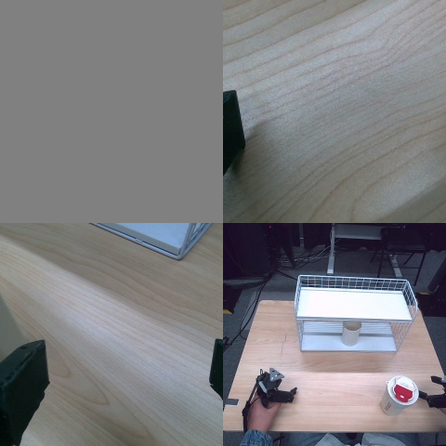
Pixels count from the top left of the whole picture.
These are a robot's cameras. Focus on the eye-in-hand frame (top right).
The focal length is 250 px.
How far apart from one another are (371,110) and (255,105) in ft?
0.161

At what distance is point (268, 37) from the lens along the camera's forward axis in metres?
0.117

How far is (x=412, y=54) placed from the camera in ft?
0.368

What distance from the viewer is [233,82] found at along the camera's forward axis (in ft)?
0.358

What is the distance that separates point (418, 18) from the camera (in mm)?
119

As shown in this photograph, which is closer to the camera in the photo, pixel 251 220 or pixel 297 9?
pixel 251 220

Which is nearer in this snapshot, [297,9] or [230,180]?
[230,180]

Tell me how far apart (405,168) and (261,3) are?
104mm

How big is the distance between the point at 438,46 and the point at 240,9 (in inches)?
3.91

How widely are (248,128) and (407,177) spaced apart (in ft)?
0.217

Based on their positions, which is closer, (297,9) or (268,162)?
(268,162)

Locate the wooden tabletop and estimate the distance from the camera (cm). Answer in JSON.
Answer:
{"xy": [361, 55], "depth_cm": 11.2}

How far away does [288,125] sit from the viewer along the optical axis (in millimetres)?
102

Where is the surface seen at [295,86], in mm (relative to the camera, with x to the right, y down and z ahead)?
(-17, -11, 108)

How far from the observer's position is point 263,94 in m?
0.107

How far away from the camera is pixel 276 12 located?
12.2 cm

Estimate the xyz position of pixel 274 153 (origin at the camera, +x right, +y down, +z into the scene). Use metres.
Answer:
(-0.024, 0.017, 0.098)

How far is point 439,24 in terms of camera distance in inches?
4.65
